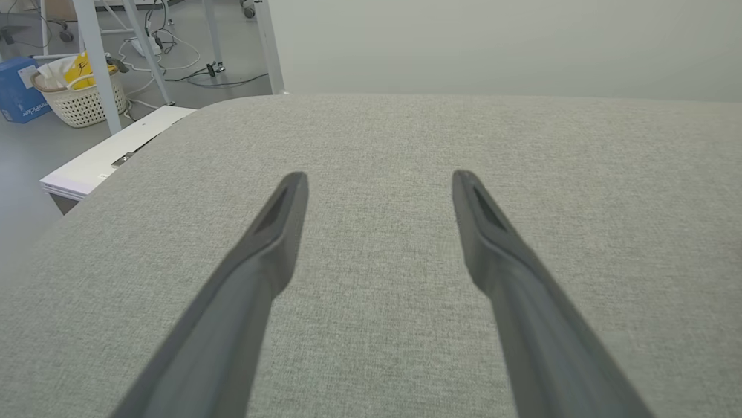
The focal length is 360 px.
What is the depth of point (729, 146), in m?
0.31
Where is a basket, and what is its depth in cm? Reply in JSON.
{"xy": [73, 104], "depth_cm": 124.3}
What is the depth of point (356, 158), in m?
0.33
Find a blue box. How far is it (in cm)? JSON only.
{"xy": [21, 102], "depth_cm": 131.0}
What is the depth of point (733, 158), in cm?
29.6
